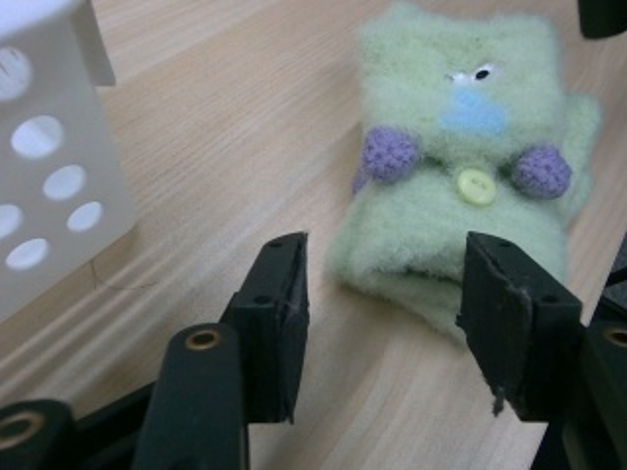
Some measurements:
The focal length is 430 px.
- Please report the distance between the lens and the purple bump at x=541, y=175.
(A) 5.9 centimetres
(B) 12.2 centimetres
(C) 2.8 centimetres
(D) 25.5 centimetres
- B
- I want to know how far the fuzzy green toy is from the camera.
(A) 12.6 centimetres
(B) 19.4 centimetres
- A
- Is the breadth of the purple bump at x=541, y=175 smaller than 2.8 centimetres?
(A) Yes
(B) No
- A
